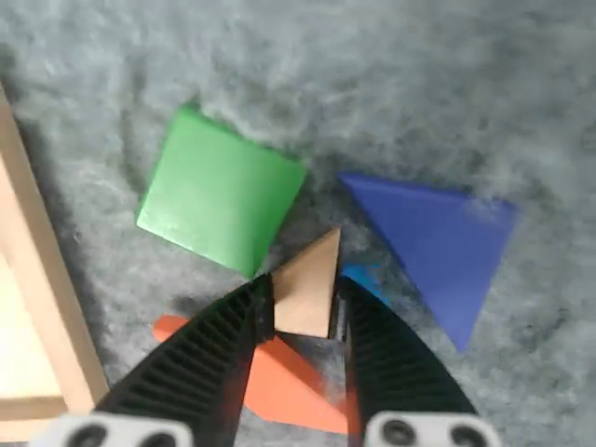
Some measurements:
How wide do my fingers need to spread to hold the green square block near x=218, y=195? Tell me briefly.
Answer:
Approximately 0.035 meters.
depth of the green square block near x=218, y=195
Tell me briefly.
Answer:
About 0.110 meters from the camera.
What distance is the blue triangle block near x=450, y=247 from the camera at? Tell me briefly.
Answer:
Around 0.114 meters.
